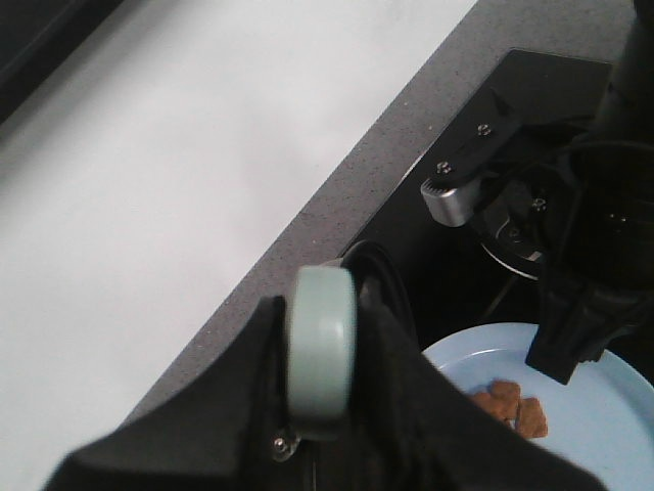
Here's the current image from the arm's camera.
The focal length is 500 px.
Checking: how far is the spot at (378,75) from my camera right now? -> 609 mm
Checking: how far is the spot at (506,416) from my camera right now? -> 363 mm
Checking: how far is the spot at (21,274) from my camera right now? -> 437 mm
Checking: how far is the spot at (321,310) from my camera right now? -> 103 mm
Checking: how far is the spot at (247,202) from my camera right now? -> 559 mm
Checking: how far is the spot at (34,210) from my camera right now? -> 422 mm
